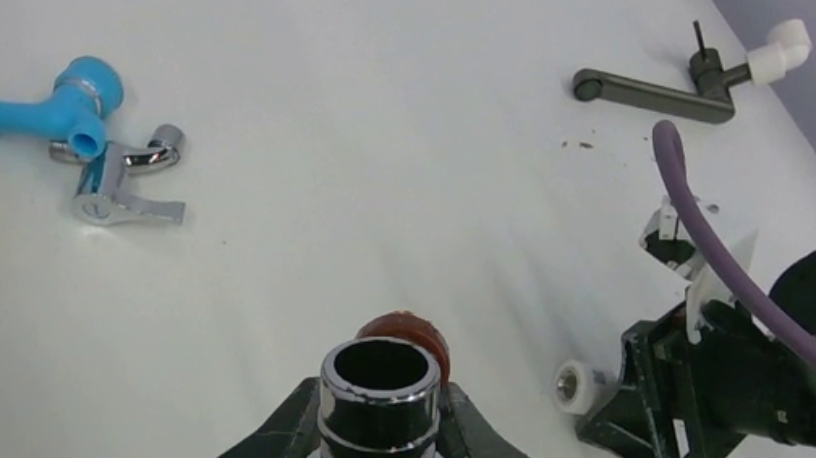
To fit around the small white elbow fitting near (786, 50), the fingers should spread 4.0 centimeters.
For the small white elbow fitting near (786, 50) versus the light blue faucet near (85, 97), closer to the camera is the light blue faucet.
